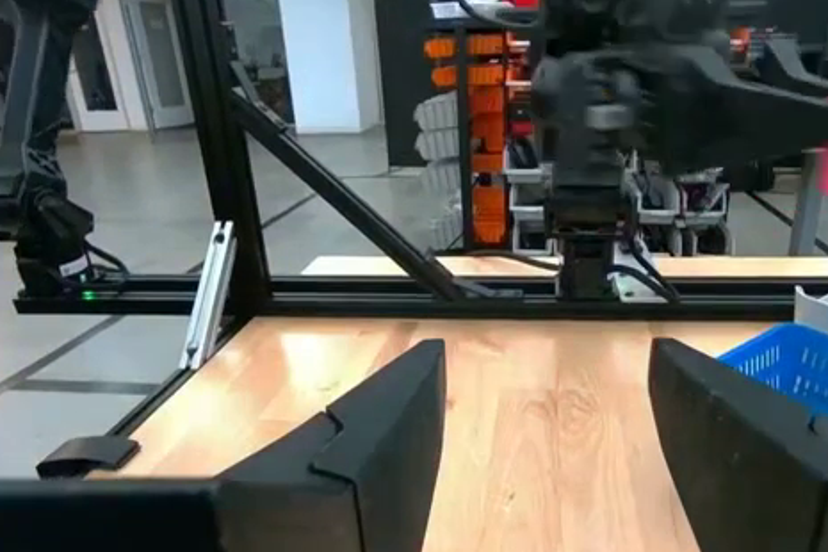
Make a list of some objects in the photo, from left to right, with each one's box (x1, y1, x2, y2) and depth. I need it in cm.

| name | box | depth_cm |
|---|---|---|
| black plastic part | [36, 436, 141, 479] | 39.6 |
| white plastic bin | [413, 91, 459, 132] | 269.1 |
| white plastic bin | [415, 128, 459, 162] | 274.1 |
| white plastic bin | [422, 158, 461, 199] | 282.4 |

